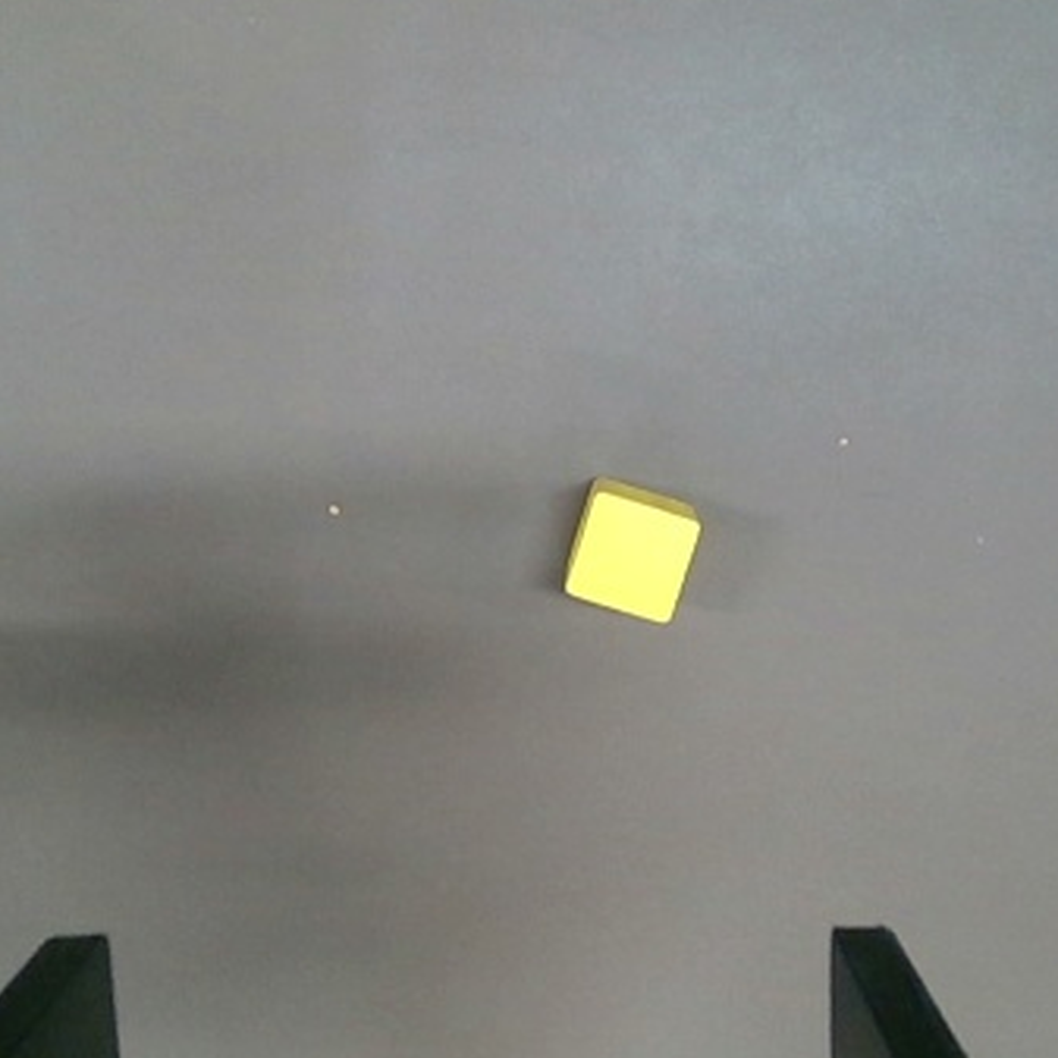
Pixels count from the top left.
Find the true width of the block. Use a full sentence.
The width across the block works out to 0.057 metres.
